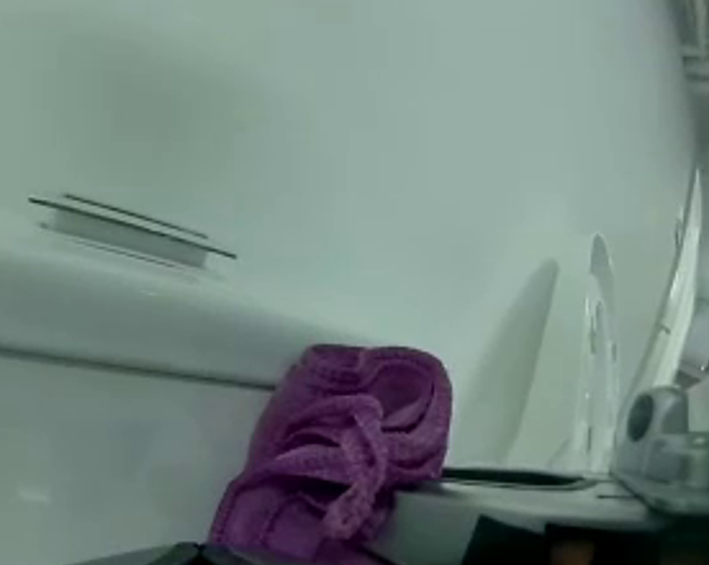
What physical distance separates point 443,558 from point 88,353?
12.1cm

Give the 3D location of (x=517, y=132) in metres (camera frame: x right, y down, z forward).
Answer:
(0.265, -0.236, 0.643)

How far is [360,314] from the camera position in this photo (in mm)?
470

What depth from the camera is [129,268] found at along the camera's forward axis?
0.333 feet

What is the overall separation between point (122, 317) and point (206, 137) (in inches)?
10.20

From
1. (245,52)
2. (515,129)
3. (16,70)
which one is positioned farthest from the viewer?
(515,129)

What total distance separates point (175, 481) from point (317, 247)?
12.28 inches

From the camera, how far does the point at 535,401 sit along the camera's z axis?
63.0cm

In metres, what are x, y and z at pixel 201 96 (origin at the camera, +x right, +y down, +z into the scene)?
(-0.113, -0.158, 0.296)

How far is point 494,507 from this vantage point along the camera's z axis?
0.104 meters

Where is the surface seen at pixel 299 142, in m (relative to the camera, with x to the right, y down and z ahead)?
(-0.046, -0.133, 0.369)

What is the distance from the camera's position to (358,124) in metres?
0.414

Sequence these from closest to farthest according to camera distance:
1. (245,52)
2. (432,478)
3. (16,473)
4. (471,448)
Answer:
(16,473) → (432,478) → (245,52) → (471,448)

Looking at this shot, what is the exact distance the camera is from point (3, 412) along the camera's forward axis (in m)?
0.070

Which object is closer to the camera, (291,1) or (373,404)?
(373,404)

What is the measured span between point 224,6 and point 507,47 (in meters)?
0.466

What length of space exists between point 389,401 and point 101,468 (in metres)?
0.101

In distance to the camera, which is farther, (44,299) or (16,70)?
(16,70)

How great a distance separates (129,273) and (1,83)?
0.244 metres

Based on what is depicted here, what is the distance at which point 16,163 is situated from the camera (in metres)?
0.205

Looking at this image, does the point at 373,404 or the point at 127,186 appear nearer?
the point at 373,404

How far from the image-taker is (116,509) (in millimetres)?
98

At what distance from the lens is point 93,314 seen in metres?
0.084
